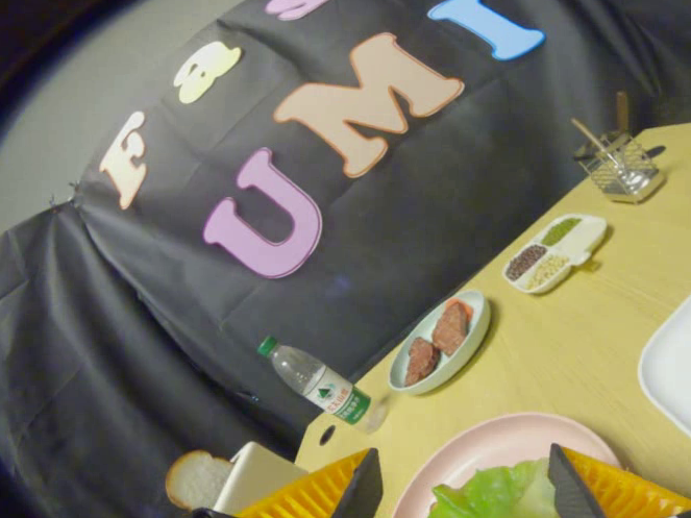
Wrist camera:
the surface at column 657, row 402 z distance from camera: 12.2 cm.
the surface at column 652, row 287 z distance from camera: 22.0 cm.
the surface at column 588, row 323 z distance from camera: 26.4 cm.
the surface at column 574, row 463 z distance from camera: 8.6 cm.
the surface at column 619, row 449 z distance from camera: 12.9 cm.
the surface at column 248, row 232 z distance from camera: 89.9 cm.
